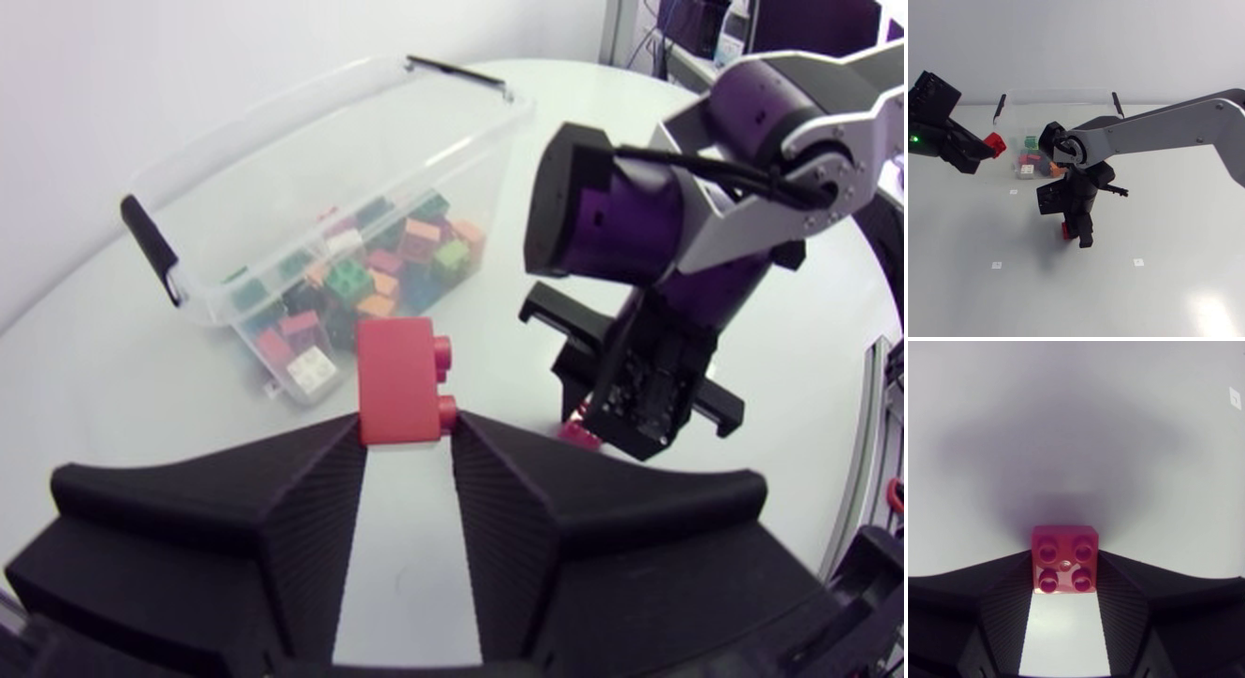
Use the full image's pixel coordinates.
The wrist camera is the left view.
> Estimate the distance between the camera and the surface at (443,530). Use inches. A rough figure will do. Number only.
11
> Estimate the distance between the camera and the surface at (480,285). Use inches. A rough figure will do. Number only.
16
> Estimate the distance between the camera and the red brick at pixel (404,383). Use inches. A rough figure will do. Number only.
4
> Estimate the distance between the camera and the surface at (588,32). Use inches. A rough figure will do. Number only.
42
